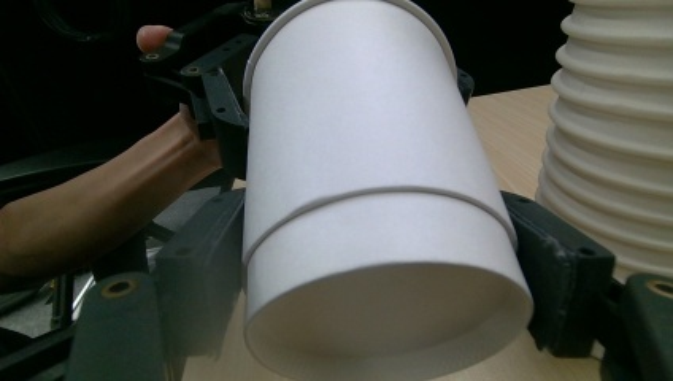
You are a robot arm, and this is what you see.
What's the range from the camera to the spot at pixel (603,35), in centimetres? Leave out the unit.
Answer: 11.8
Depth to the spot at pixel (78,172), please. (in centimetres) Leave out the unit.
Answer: 36.4
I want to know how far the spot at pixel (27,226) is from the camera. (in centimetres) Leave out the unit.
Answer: 29.2
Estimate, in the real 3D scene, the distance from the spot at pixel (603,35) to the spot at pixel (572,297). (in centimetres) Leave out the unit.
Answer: 10.3
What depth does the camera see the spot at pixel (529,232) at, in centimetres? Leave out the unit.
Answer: 7.3
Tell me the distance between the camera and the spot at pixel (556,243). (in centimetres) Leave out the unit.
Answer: 6.7
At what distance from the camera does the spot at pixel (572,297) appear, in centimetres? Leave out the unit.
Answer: 6.5
